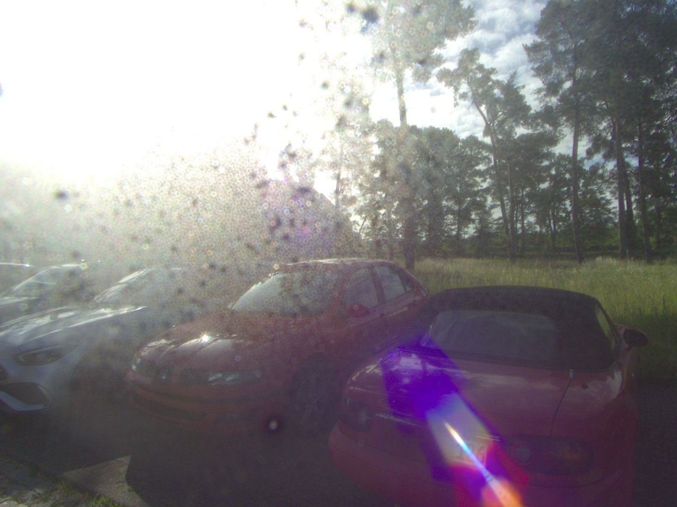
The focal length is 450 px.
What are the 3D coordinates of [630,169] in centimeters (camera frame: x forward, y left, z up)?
(4589, -2952, 818)

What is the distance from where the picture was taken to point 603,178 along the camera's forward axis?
154ft

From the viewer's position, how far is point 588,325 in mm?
2773

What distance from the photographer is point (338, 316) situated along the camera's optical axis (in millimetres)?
4309

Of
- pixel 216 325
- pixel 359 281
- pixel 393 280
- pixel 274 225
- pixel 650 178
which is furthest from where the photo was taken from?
pixel 650 178

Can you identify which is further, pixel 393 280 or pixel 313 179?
pixel 313 179

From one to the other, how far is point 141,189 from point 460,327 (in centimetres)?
1063

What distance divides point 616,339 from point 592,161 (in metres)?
50.7

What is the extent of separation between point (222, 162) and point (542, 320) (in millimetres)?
11040

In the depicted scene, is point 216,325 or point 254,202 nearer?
point 216,325

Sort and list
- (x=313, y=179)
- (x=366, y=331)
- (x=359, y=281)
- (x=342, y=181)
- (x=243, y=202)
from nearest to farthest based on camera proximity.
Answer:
(x=366, y=331), (x=359, y=281), (x=243, y=202), (x=313, y=179), (x=342, y=181)

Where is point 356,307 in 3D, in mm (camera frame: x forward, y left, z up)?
(4358, -167, -500)

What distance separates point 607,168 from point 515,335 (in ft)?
167

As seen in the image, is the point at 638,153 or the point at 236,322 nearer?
the point at 236,322

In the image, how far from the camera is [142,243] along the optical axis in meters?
64.6

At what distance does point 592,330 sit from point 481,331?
1358 millimetres

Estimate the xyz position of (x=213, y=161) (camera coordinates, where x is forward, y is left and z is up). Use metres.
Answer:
(12.56, 3.44, 2.43)

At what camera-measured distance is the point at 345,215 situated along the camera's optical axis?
57176 mm

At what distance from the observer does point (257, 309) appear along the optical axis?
4.66 meters

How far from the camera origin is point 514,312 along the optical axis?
2.98m

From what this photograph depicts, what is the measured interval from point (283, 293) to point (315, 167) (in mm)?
9494

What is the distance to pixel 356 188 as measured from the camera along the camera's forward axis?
59.4 metres

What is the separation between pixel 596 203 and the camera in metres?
46.0
